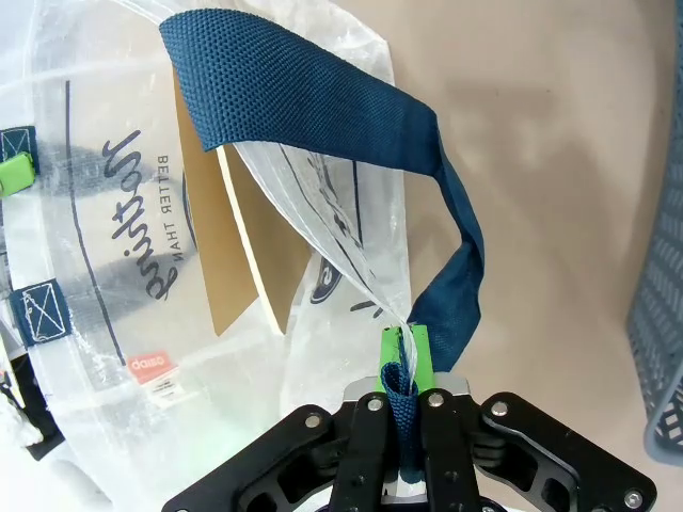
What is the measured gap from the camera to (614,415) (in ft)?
0.816

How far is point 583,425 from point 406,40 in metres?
0.350

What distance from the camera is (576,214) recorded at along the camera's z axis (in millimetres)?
243

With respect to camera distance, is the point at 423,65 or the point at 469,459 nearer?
the point at 469,459

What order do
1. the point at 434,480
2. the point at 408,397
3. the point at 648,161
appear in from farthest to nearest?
1. the point at 648,161
2. the point at 408,397
3. the point at 434,480

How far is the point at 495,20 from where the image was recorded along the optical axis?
0.237 metres

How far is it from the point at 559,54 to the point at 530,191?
10.8cm

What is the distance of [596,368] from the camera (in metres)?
0.253

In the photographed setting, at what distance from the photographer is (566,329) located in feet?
0.854

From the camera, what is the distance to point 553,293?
261 millimetres

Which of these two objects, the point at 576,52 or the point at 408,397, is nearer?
the point at 408,397

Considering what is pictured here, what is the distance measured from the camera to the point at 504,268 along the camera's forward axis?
0.276 m

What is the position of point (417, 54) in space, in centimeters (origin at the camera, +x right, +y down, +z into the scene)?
(6.5, -16.9, 27.3)

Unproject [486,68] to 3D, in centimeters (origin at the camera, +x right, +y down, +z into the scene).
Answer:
(11.3, -14.9, 25.1)

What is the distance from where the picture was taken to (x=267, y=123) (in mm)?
95

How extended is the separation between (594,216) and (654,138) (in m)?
0.079

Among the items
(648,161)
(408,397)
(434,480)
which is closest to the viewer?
(434,480)

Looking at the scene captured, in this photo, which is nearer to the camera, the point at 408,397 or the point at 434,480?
the point at 434,480

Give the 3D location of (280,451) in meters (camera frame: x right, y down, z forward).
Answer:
(-0.014, 0.045, 0.088)

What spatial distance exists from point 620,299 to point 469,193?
14.4cm

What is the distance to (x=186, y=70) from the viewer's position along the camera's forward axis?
85 millimetres

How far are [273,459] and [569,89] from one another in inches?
11.40

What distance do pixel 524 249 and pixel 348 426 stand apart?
22.5 cm
